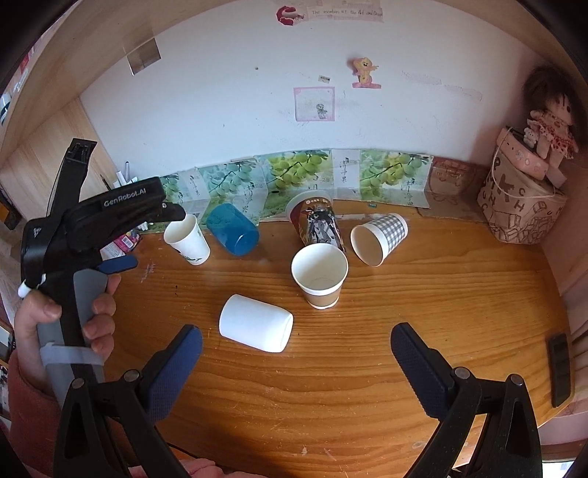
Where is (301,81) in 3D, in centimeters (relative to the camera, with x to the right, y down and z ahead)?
(0.6, -30.6, 29.9)

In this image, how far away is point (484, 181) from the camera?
0.376 metres

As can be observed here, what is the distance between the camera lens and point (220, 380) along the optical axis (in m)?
0.293

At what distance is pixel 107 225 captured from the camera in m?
0.120

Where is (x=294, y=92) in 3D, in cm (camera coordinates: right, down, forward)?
(-0.5, -29.4, 31.8)

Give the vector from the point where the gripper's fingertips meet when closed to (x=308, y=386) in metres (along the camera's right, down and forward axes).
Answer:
(0.013, 0.137, 0.148)

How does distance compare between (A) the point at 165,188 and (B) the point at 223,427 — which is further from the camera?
(A) the point at 165,188

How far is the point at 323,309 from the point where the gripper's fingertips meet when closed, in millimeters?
217

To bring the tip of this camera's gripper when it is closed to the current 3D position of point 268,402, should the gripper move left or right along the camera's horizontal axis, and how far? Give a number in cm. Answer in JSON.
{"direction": "left", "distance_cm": 4.2}

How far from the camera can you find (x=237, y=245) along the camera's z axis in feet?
1.276

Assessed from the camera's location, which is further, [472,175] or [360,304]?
[472,175]

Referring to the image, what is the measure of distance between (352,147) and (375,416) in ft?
1.516

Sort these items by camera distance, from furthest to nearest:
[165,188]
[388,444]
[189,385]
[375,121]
[165,188]
[375,121]
[189,385]
[388,444]

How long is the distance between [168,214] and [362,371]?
30.0 cm

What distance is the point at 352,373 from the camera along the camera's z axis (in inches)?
10.97

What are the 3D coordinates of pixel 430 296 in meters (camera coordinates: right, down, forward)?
(0.217, 0.059, 0.322)

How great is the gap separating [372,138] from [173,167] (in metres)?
0.458

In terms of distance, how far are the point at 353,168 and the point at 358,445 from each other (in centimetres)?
49.2

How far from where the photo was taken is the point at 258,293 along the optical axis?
0.371m

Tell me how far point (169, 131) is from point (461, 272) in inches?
25.91

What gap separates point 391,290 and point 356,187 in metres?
0.255

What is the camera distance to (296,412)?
0.844 feet

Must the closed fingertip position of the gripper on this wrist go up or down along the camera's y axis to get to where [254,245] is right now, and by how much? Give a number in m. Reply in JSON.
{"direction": "up", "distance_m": 0.063}

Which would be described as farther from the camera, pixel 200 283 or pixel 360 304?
pixel 200 283

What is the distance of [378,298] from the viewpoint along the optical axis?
1.102 feet

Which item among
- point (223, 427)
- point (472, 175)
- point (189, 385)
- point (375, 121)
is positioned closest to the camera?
point (223, 427)

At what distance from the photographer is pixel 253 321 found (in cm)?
28.6
